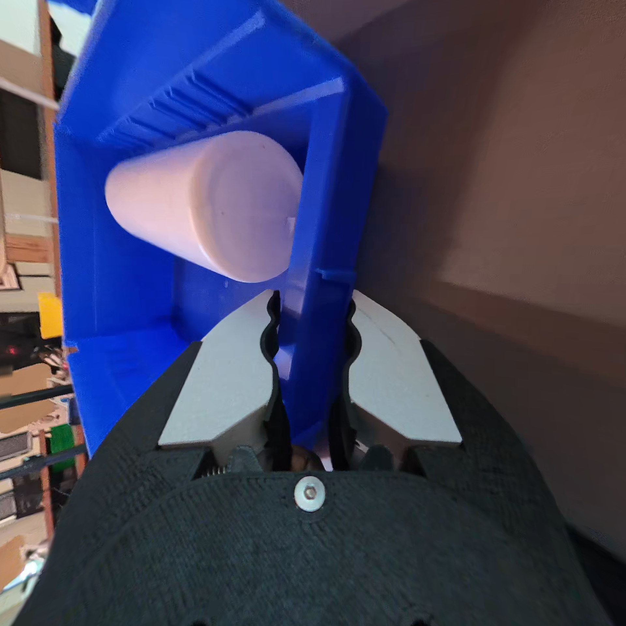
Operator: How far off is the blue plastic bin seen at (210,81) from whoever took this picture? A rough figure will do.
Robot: I'd say 11 centimeters.
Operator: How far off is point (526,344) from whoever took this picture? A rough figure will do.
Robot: I'd say 10 centimeters.
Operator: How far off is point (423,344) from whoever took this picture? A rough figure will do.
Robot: I'd say 9 centimeters.
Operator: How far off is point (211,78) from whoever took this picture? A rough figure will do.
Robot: I'd say 11 centimeters.
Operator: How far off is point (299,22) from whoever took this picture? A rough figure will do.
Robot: I'd say 7 centimeters.
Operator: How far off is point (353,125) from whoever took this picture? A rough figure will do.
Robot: I'd say 9 centimeters.
